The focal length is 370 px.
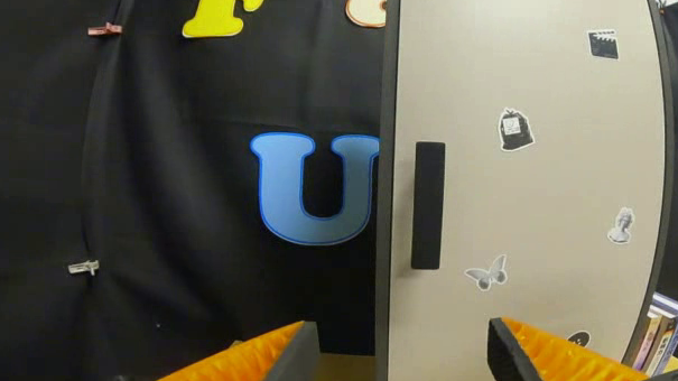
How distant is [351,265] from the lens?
2.567 feet

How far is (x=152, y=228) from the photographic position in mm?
797

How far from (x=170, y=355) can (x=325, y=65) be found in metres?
0.96

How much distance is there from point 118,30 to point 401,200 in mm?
875

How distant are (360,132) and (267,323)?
1.821 ft

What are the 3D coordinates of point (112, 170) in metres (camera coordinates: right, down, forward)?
(-0.576, -0.038, 0.775)

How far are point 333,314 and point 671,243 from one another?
2.973 ft

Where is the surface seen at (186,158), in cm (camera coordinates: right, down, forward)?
(-35.5, -7.4, 77.5)

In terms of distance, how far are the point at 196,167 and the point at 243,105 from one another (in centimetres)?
19.1

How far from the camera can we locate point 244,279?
79.8cm

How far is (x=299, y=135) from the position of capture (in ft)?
2.50

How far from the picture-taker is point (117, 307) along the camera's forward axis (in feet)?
2.53

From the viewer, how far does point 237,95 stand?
29.85 inches

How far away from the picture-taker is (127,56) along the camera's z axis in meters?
0.75

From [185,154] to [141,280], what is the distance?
1.290 feet

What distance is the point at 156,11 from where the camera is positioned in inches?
29.23

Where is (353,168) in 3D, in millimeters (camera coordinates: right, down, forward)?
(31, -52, 763)

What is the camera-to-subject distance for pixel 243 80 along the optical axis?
0.75 m
